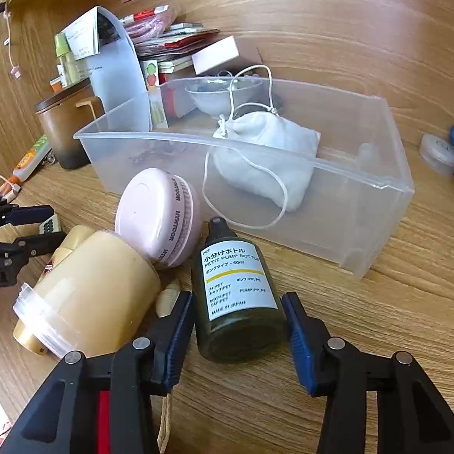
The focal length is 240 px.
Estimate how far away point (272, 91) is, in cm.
21.4
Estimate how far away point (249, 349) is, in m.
0.095
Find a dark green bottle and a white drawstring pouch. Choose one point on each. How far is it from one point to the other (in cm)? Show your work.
Dark green bottle: at (241, 321), depth ≈ 8.5 cm
White drawstring pouch: at (273, 176), depth ≈ 11.6 cm
Difference across the image ≈ 6.5 cm
Depth difference = 11.6 − 8.5 = 3.1 cm
Distance = √(difference across the image² + depth difference²) = √(6.5² + 3.1²) = 7.2 cm
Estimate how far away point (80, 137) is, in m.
0.160
